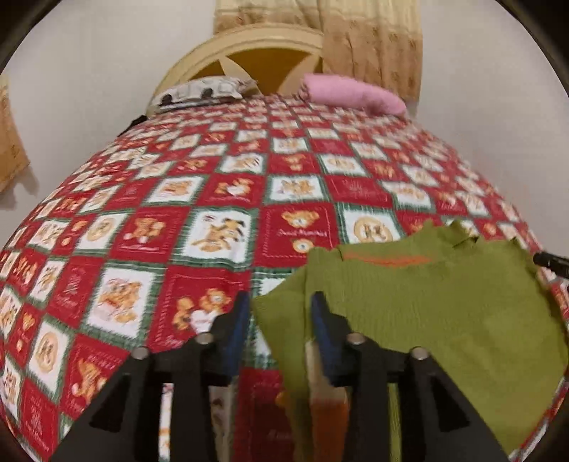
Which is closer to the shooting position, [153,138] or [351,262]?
[351,262]

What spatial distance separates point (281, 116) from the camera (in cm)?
59.3

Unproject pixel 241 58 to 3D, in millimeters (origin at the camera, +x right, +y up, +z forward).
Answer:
(-215, 1070, 917)

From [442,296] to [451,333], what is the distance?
0.124 feet

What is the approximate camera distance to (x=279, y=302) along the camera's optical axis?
0.457 feet

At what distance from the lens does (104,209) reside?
0.251 metres

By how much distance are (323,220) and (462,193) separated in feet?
1.061

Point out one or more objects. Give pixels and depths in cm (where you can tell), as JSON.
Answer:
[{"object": "cream headboard", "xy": [248, 46]}, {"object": "patterned pillow", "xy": [202, 90], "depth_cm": 82.6}, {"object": "pink pillow", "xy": [351, 94], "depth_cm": 73.4}, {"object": "green knitted sweater", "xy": [426, 305], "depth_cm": 14.0}]

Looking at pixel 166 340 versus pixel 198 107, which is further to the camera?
pixel 198 107

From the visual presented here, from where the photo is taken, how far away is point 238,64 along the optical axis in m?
0.942

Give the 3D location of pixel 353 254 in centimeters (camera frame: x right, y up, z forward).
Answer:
(6.3, -1.0, 17.6)

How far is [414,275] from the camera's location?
16.4 centimetres

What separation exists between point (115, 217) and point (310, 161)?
1.013 feet

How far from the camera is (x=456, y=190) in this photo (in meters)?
0.308

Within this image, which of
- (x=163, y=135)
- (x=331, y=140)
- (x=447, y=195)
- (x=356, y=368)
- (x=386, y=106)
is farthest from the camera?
(x=386, y=106)

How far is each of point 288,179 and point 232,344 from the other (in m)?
0.252

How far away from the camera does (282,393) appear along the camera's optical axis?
0.373 feet

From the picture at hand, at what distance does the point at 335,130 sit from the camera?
0.488 m
